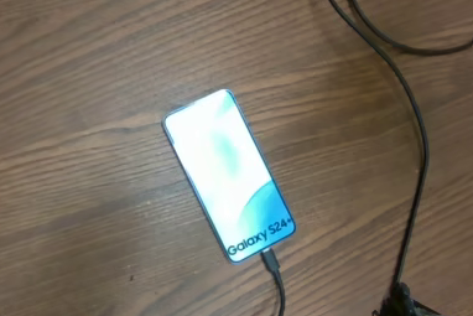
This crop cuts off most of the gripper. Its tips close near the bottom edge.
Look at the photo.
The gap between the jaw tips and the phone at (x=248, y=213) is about 30 centimeters.
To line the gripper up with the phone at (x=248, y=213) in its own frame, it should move 5 centimeters to the right and 14 centimeters down.
